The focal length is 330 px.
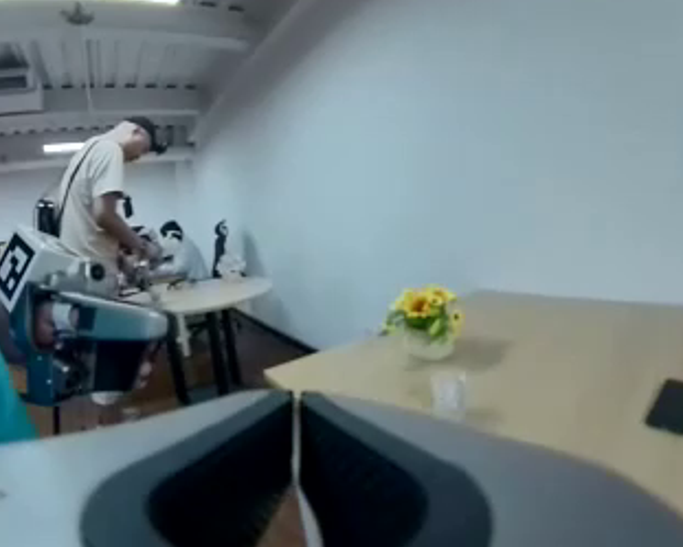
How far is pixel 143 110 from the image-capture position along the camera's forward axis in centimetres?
326.7

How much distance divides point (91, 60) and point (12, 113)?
1.13m

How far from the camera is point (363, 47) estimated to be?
1.62 meters

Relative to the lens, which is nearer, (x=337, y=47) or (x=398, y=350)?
(x=398, y=350)

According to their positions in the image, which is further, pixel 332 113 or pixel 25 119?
pixel 25 119

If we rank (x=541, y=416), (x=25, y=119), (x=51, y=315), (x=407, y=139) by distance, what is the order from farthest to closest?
(x=25, y=119) → (x=407, y=139) → (x=541, y=416) → (x=51, y=315)

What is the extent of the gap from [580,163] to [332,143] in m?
1.43

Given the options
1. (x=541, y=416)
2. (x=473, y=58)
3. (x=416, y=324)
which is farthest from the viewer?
(x=473, y=58)

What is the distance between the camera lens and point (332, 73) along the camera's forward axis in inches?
73.49

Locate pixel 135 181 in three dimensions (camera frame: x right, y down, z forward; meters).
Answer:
(-2.992, -1.314, 4.111)

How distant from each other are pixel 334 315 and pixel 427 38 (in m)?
1.78

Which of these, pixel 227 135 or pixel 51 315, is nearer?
pixel 51 315

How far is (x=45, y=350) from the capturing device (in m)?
0.20

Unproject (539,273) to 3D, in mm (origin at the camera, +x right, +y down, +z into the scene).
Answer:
(760, 12, 1210)

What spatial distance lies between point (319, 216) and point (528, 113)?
4.854ft

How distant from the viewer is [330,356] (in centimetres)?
98.4

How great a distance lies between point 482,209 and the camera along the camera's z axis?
1.35m

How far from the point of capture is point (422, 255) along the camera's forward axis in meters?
1.66

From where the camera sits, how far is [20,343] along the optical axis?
0.20 meters

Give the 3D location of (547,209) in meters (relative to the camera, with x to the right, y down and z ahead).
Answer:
(0.766, -0.217, 1.132)

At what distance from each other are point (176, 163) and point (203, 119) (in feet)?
3.36

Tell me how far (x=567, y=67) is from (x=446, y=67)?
0.53m

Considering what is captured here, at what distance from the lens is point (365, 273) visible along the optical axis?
2.02 metres
